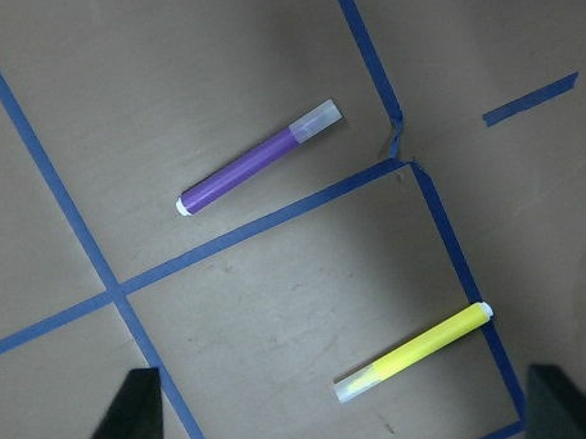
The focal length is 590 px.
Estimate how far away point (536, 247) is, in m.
0.445
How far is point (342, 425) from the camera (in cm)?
46.4
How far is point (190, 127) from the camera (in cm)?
41.9
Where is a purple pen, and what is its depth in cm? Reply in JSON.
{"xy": [327, 113], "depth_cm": 41.5}
